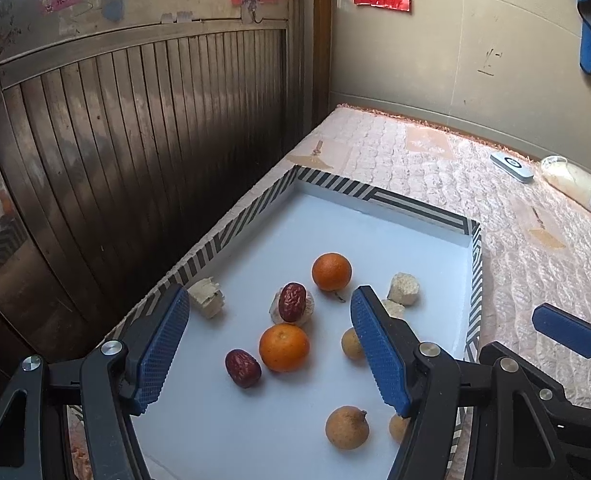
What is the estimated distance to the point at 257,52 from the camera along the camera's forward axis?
48.5 centimetres

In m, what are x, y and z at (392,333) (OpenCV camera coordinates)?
(0.031, 0.030, 0.087)

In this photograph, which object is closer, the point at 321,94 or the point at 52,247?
the point at 52,247

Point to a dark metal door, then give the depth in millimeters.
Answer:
(105,136), 252 millimeters

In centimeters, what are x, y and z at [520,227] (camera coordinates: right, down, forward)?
(32.6, -1.1, 33.8)

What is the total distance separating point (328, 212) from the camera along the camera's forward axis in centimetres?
33.3

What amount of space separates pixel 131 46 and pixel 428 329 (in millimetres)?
395

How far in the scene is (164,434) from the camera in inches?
5.90

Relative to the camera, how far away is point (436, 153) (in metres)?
0.491

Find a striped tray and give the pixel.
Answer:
(476, 271)

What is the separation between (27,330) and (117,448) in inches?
11.00

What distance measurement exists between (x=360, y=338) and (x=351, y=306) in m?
0.016

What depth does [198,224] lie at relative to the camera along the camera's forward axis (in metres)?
0.477

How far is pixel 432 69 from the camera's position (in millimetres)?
675

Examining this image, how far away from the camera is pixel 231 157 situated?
0.519m

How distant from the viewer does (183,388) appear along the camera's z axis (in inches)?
6.99

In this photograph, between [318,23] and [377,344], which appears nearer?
[377,344]

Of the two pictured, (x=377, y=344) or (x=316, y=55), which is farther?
(x=316, y=55)

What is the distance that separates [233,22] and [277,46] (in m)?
0.212
